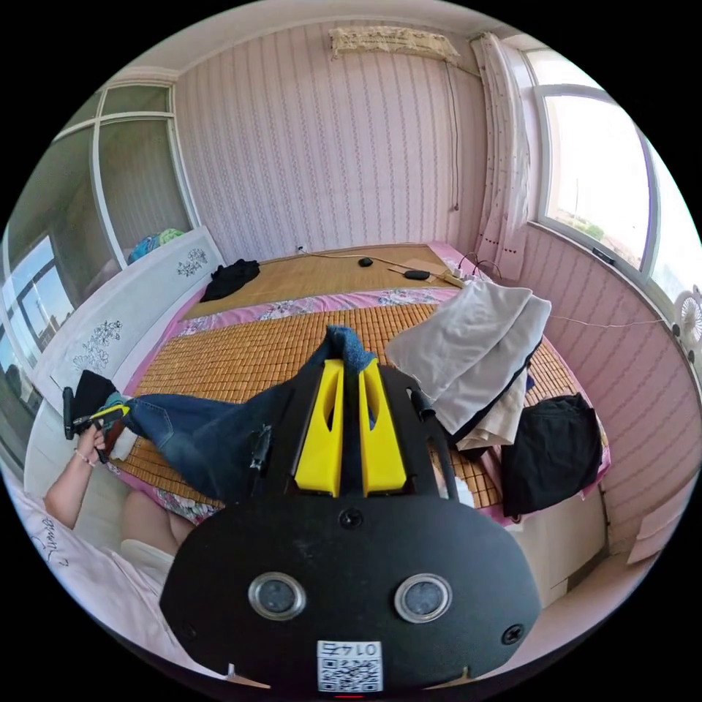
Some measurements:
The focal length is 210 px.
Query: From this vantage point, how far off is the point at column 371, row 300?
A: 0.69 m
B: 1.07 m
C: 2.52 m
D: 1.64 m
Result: B
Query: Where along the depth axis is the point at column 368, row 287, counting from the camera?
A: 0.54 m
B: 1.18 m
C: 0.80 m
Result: B
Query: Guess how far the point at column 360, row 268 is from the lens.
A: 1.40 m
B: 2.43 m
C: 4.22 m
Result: A
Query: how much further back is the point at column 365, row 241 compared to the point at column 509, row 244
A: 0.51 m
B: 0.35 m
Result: A
